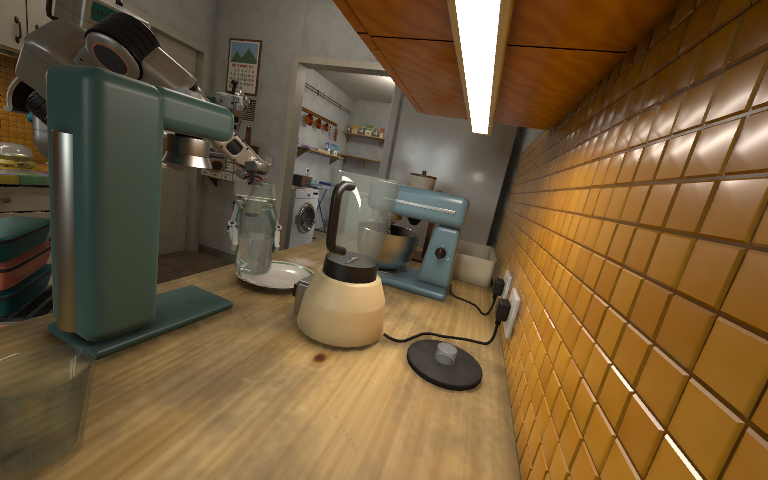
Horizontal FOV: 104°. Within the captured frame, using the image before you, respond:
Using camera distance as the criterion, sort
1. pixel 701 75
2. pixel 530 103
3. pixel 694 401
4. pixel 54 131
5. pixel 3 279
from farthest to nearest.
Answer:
pixel 3 279
pixel 530 103
pixel 54 131
pixel 701 75
pixel 694 401

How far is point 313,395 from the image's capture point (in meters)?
0.420

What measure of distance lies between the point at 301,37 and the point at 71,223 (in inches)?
117.86

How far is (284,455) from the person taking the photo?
0.327m

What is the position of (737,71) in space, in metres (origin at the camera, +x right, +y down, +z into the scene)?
(0.205, -0.098, 0.175)

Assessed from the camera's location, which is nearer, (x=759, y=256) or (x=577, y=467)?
(x=759, y=256)

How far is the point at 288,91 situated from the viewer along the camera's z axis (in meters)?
2.846

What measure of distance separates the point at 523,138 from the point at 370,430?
1.484 meters

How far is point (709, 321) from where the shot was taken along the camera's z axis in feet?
0.500

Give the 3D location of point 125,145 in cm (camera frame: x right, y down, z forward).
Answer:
(-32.3, -11.8, 37.8)

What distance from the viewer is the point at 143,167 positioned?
0.403 metres

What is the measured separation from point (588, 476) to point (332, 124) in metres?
5.783

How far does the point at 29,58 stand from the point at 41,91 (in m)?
0.090

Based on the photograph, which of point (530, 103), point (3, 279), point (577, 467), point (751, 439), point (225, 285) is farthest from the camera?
point (3, 279)

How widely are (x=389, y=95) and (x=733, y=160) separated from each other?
18.632 ft

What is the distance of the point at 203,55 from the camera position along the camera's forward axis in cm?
295.4

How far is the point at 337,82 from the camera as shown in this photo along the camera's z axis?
510.1cm

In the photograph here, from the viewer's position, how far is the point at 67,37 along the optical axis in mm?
611

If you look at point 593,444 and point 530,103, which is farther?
point 530,103

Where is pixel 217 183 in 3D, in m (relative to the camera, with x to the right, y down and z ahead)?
(-1.785, -0.606, 3.245)

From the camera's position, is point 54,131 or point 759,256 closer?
point 759,256

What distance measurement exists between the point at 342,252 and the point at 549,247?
33.9 centimetres

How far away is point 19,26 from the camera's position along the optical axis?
1.601 meters
